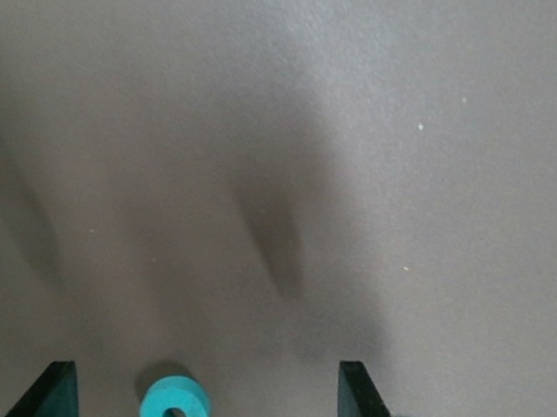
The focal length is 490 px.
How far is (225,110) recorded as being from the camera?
163mm

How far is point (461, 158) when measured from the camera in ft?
0.557

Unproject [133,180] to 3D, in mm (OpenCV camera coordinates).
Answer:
(-51, -10, 167)

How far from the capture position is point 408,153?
0.169 m

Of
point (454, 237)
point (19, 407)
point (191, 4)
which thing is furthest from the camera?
point (454, 237)

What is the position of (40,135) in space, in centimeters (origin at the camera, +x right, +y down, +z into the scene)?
(-8.3, -2.5, 16.2)

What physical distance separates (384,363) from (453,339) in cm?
2.6

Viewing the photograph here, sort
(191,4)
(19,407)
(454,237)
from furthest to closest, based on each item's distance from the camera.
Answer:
1. (454,237)
2. (191,4)
3. (19,407)

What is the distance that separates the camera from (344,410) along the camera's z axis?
0.477 feet

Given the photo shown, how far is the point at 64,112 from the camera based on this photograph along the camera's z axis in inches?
6.32

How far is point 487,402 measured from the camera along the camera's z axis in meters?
0.191

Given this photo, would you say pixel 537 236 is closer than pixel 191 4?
No

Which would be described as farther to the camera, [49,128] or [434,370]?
[434,370]

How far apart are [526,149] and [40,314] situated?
0.599 feet

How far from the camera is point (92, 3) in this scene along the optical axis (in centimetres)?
15.3

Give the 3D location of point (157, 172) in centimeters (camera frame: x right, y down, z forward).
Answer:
(-4.2, -1.3, 16.6)

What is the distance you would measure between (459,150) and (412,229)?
0.102ft

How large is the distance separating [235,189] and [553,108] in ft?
0.360

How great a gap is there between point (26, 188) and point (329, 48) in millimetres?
116

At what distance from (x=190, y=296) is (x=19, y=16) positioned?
11.3cm

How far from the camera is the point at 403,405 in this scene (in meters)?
0.190

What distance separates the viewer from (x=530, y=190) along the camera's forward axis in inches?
6.82
